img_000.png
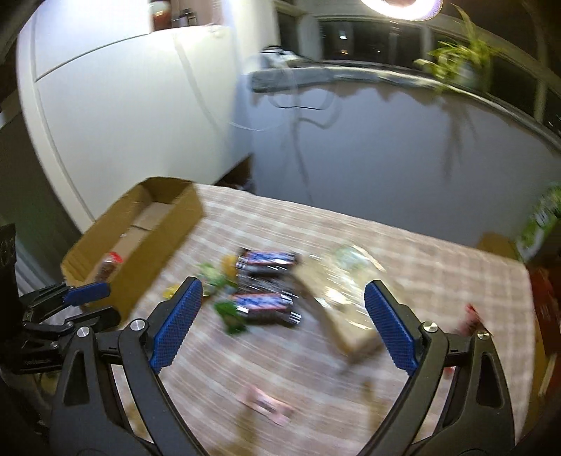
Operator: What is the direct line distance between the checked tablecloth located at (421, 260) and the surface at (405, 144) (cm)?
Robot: Roughly 43.9 cm
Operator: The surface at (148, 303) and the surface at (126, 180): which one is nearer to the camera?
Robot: The surface at (148, 303)
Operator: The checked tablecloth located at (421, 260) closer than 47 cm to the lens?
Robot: Yes
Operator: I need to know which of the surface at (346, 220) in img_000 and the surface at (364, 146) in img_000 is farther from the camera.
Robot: The surface at (364, 146) in img_000
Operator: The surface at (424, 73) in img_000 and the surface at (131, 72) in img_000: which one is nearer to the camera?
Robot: The surface at (131, 72) in img_000
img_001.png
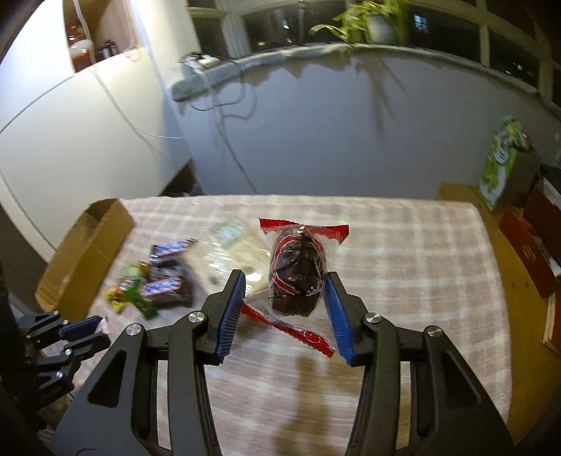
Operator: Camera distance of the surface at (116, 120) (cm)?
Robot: Roughly 45.5 cm
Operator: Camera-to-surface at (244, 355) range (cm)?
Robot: Roughly 17.5 cm
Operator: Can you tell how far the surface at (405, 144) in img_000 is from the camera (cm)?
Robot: Roughly 53.2 cm
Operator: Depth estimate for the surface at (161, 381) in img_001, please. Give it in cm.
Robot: Roughly 15.5 cm
